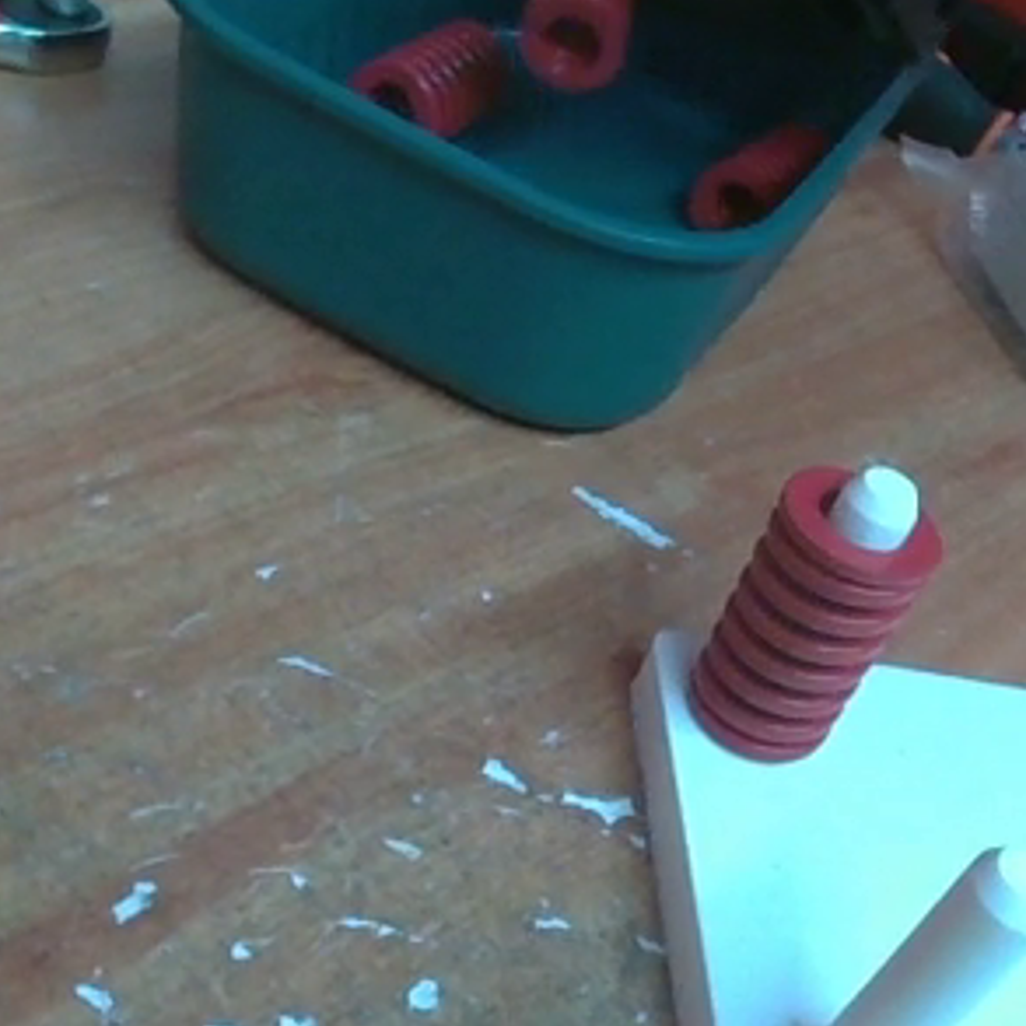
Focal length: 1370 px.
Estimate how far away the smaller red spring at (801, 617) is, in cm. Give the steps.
Real span ≈ 2.8 cm
Edge pixels: (738, 582), (873, 658)
Span in the image = sqrt((873 - 738)^2 + (658 - 582)^2) = 155 px
Distance from the camera = focal length * real span / span in the image = 1370 * 2.8 / 155 = 24.7 cm
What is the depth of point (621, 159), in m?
0.456
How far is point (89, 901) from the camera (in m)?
0.218
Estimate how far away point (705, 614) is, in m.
0.314
